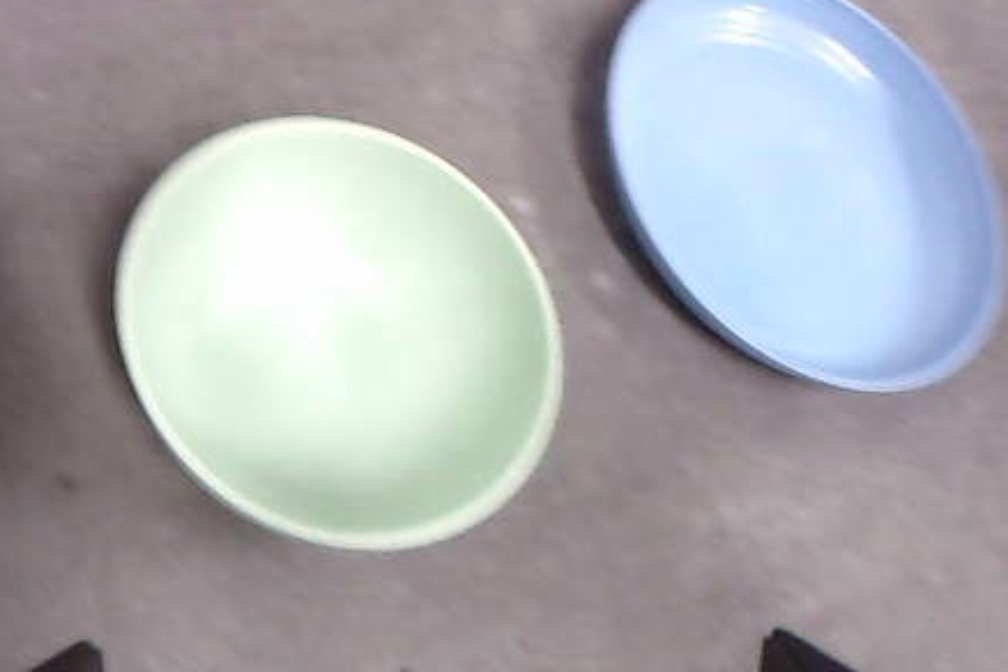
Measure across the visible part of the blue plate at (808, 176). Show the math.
Actual size ~ 20.7 cm
Edge pixels: (631, 11), (972, 353)
Apparent size = sqrt((972 - 631)**2 + (353 - 11)**2) = 483 px
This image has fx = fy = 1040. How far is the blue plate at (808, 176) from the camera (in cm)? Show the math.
Depth = focal length * actual size / apparent size = 1040 * 20.7 / 483 = 44.6 cm
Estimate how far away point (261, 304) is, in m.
0.356
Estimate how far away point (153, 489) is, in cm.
33.4
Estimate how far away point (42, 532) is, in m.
0.317
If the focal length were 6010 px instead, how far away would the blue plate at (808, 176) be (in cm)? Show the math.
Depth = focal length * actual size / apparent size = 6010 * 20.7 / 483 = 257.6 cm
